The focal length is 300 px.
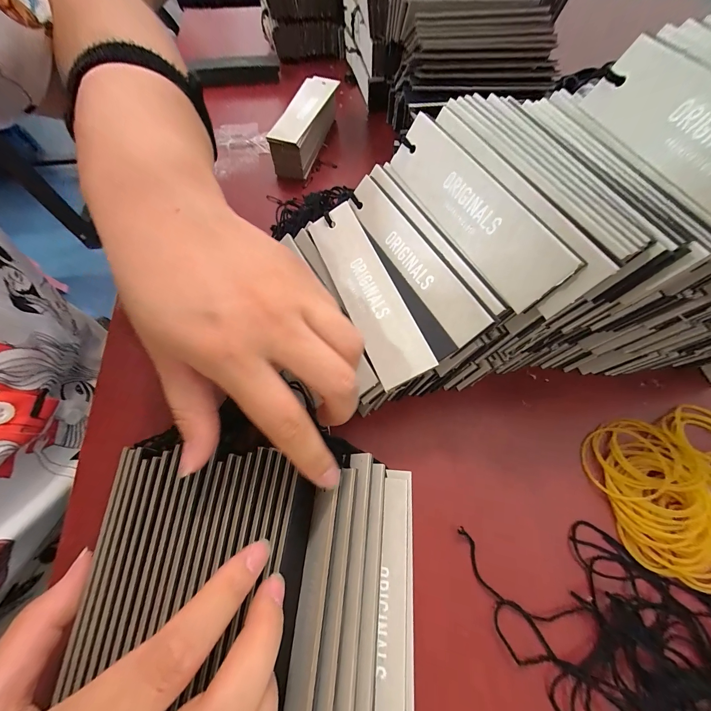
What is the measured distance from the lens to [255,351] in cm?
12.0

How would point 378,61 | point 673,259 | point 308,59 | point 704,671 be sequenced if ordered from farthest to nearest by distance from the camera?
point 308,59
point 378,61
point 704,671
point 673,259

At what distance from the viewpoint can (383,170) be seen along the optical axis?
0.194m

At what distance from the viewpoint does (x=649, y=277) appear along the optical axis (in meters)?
0.133

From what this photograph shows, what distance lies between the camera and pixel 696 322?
0.169 metres

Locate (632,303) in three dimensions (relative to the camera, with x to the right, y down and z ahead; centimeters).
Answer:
(13.9, -2.6, 15.2)

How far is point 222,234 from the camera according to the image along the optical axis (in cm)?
13.1

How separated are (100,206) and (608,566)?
30.7 cm

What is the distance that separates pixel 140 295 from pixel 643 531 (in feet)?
0.920

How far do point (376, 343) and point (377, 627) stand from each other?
14.1 centimetres

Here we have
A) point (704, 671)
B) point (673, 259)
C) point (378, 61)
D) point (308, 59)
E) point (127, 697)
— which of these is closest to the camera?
point (127, 697)

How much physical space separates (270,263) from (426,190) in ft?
0.346

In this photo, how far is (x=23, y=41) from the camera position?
16.8 cm

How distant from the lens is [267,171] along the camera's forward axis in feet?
1.133

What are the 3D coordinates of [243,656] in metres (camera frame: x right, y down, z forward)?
(-0.039, 0.105, 0.105)

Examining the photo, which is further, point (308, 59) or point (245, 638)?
point (308, 59)

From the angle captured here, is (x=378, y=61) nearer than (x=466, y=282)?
No

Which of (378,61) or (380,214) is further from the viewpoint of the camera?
(378,61)

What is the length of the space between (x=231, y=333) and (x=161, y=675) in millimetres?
113

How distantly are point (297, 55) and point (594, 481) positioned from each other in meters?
0.609

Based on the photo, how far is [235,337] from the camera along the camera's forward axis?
118 millimetres

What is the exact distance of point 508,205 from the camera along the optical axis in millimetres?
143

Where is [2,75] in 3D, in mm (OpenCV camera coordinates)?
(-201, -159, 172)
